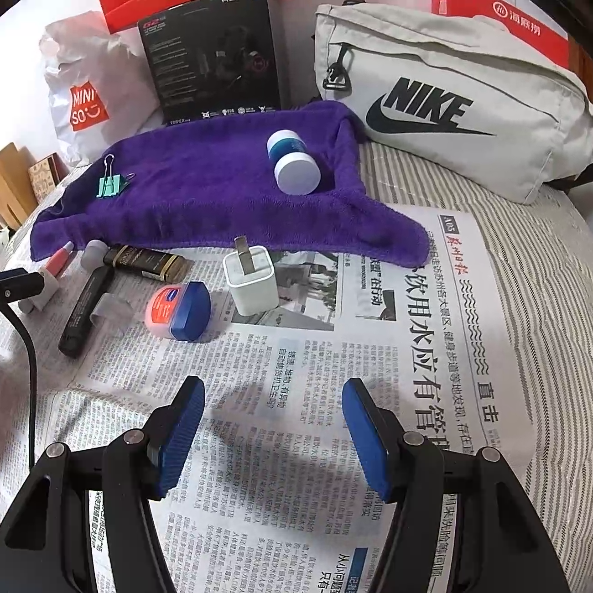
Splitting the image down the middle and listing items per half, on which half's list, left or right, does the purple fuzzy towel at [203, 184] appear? left
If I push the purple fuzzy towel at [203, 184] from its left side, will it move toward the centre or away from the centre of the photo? toward the centre
